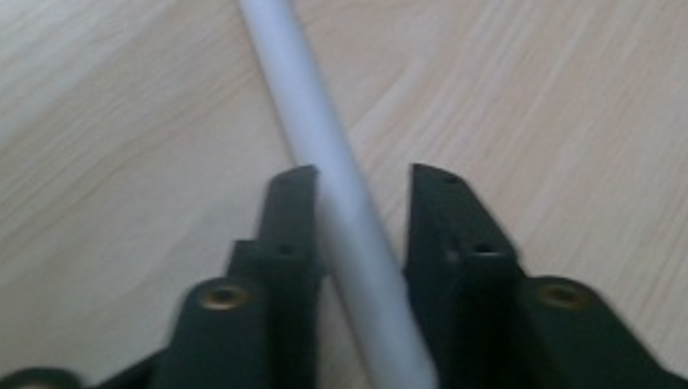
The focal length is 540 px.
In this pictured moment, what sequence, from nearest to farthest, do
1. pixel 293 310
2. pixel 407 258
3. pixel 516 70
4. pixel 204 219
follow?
pixel 293 310 < pixel 407 258 < pixel 204 219 < pixel 516 70

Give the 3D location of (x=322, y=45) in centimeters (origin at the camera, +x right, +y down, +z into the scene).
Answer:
(-0.6, -3.8, 13.8)

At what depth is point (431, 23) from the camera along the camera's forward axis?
0.468 ft

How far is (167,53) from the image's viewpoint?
5.27 inches

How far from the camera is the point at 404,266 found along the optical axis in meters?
0.096

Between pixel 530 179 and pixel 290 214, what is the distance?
0.216ft

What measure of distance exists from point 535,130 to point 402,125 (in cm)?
3.2

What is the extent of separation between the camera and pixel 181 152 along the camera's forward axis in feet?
0.403

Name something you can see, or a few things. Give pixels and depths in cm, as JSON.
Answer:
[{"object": "rod", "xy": [308, 115], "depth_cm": 12.4}]

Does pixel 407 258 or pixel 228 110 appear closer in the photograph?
pixel 407 258

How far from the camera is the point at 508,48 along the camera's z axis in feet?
0.461

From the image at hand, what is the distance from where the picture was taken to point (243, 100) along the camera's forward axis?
129 mm

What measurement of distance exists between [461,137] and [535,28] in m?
0.041

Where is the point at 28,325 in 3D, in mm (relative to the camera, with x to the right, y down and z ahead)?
(-64, 26, 105)

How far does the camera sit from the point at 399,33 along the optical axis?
14.1 centimetres

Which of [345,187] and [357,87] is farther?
[357,87]

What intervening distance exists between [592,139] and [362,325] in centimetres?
7.7

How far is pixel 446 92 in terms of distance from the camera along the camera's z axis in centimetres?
13.4
